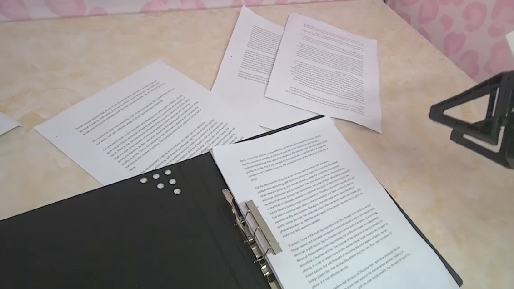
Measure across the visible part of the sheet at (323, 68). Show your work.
Physical size ≈ 21.0 cm
Opposite edges: (277, 54), (379, 86)
Size in pixels = √((379 - 277)² + (86 - 54)²) = 107 px
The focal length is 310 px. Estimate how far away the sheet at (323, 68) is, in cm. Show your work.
Distance from the camera = focal length × physical size / size in pixels = 310 × 21.0 / 107 = 60.8 cm
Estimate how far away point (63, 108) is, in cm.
41.2
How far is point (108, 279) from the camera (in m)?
0.303
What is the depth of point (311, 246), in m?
0.371
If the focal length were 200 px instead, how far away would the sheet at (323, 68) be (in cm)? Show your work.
Distance from the camera = focal length × physical size / size in pixels = 200 × 21.0 / 107 = 39.3 cm
